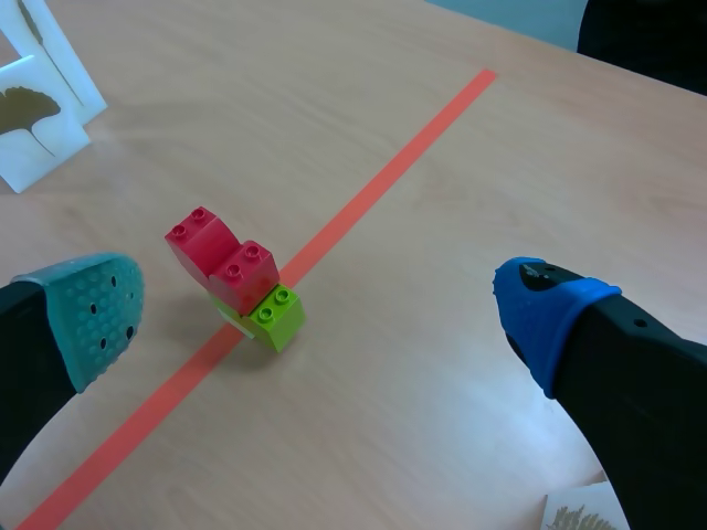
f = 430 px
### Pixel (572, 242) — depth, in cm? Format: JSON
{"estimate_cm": 38.6}

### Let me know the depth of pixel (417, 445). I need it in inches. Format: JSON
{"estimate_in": 11.7}

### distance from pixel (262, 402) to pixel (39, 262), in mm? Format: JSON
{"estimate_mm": 247}

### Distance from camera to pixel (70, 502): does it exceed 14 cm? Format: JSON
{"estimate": true}

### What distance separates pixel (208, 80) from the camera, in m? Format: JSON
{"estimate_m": 0.520}

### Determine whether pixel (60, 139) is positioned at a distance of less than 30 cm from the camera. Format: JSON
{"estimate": false}

